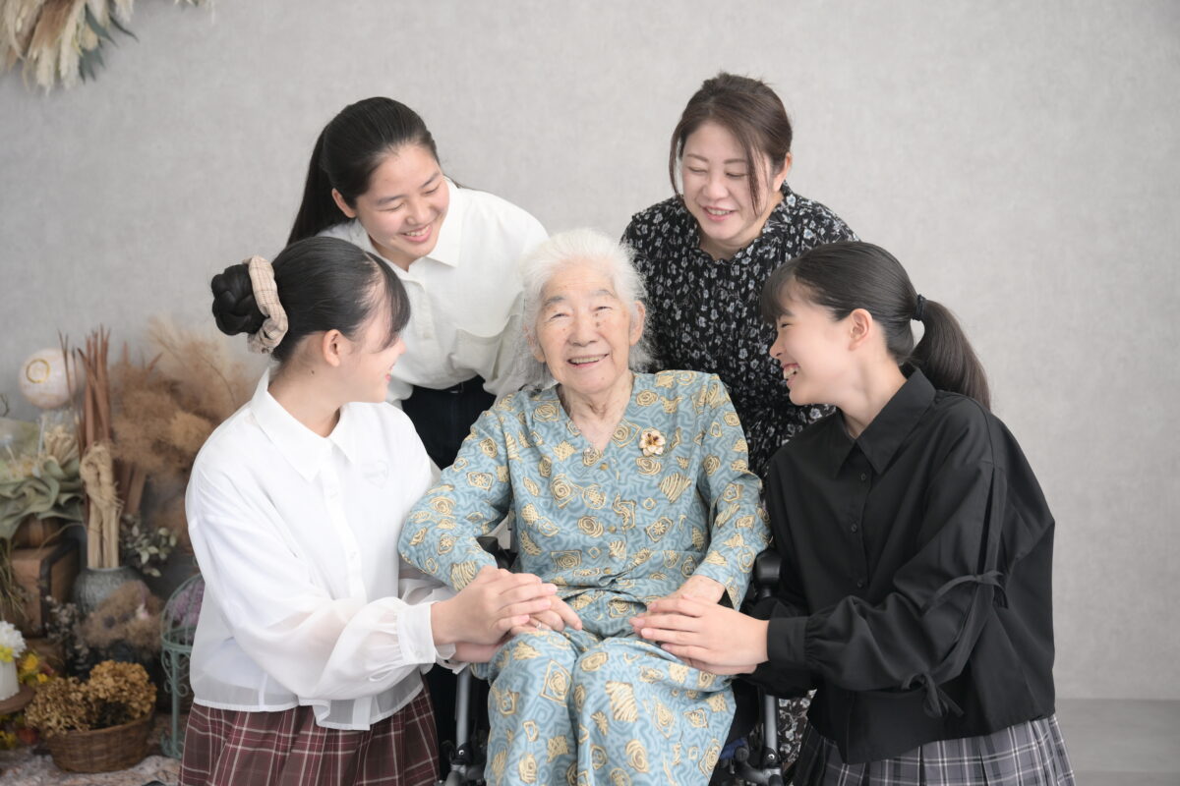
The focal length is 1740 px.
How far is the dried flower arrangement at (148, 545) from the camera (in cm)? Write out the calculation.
Edges: (120, 521), (177, 544)
Real span ~ 14.5 cm
Apparent span = sqrt((177 - 120)**2 + (544 - 521)**2) = 61 px
Depth = focal length * real span / apparent span = 1740 * 14.5 / 61 = 413.6 cm
